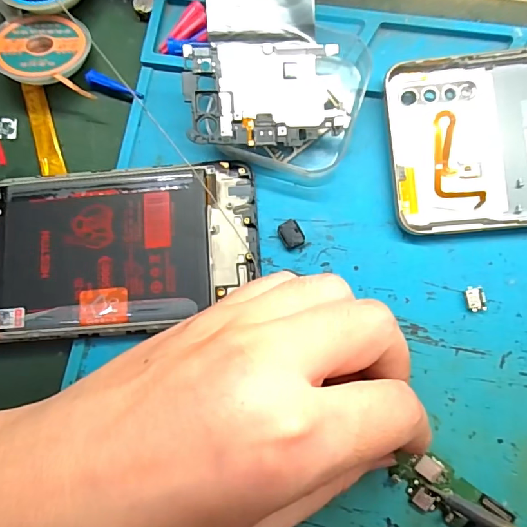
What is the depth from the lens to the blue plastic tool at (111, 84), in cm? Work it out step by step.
Opposite edges: (84, 76), (133, 97)
Physical span across the line of sight ≈ 2.6 cm
Span in pixels = √((133 - 84)² + (97 - 76)²) = 53 px
Focal length ≈ 430 px
Depth = focal length × physical span / span in pixels = 430 × 2.6 / 53 = 21.1 cm
